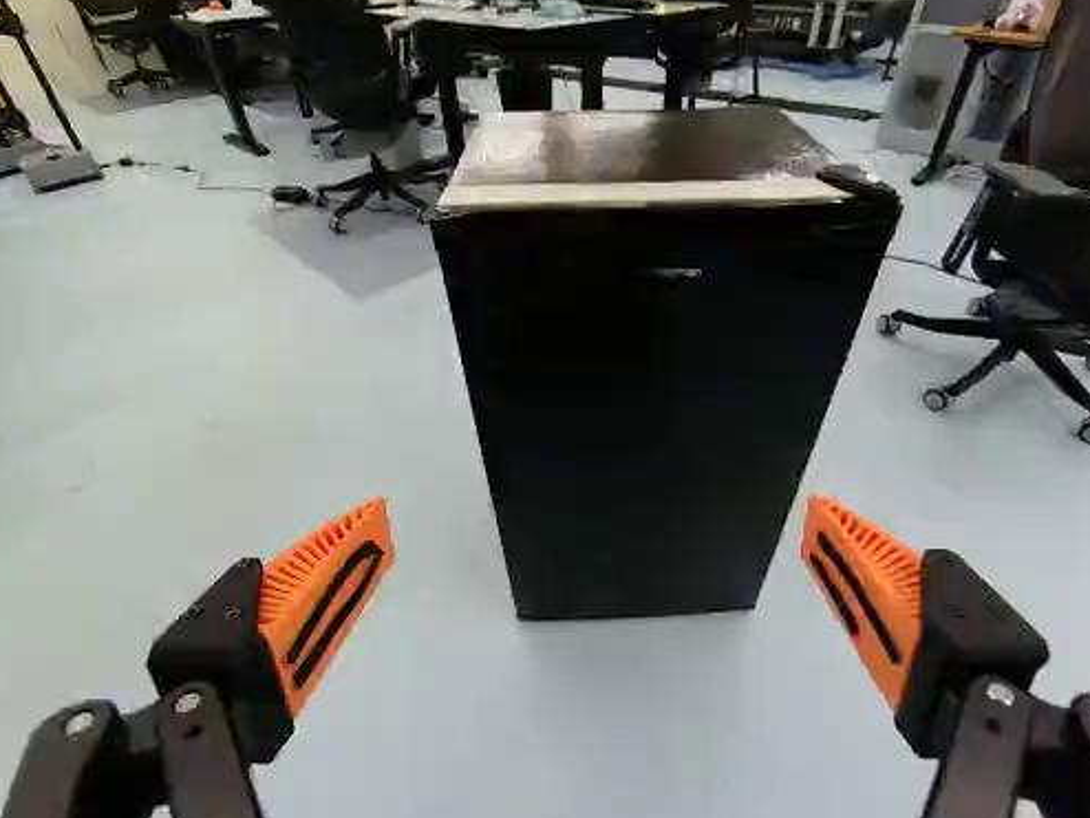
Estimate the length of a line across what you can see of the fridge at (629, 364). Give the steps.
True span ≈ 45.9 cm
Edge pixels: (463, 366), (843, 362)
Span in pixels = √((843 - 463)² + (366 - 362)²) = 380 px
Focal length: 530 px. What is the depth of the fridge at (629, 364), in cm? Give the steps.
Depth = focal length · true span / span in pixels = 530 · 45.9 / 380 = 64.0 cm
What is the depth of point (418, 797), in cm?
79.7
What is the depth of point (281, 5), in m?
1.799
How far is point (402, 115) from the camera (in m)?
2.230
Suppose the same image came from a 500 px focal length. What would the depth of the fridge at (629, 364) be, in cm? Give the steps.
Depth = focal length · true span / span in pixels = 500 · 45.9 / 380 = 60.4 cm
